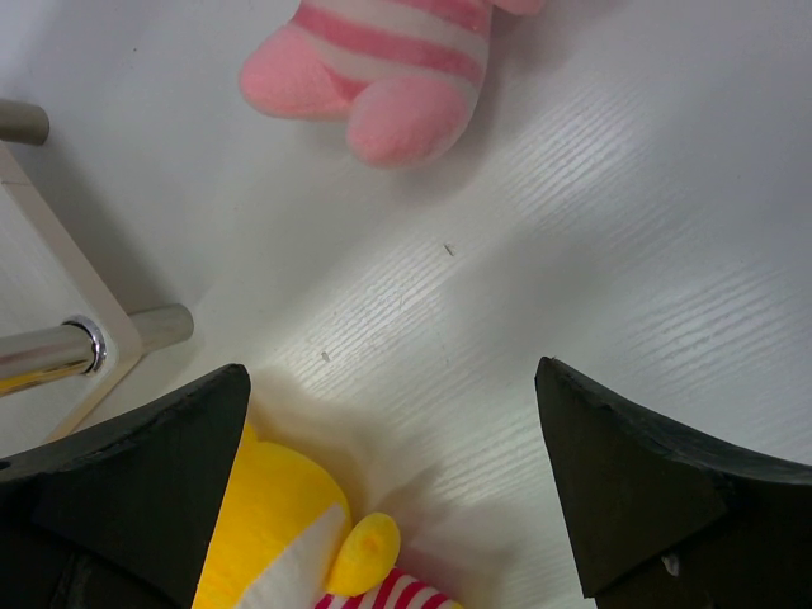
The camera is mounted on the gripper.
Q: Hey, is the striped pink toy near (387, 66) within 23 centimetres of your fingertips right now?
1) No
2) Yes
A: 2)
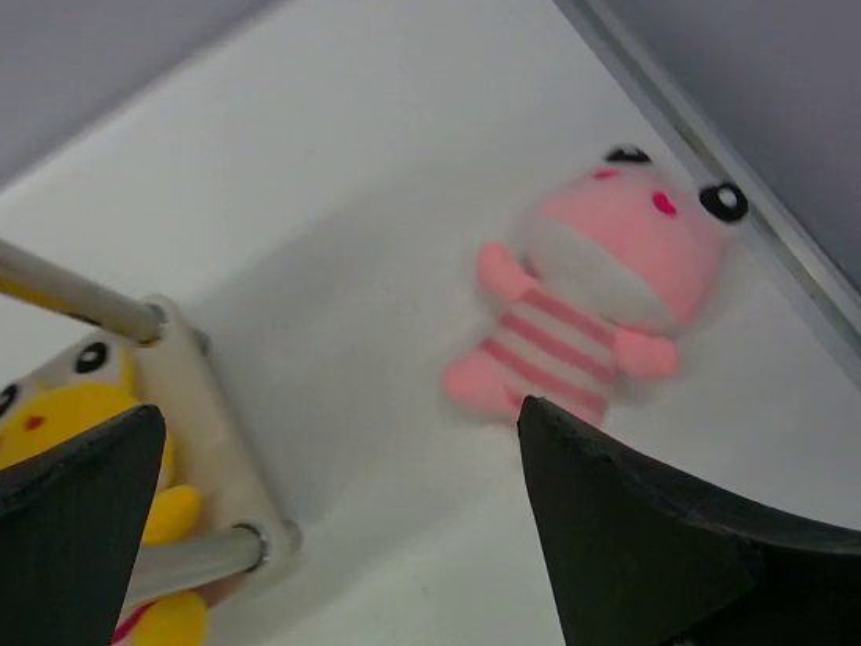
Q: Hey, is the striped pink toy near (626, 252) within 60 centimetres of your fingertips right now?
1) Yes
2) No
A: 1)
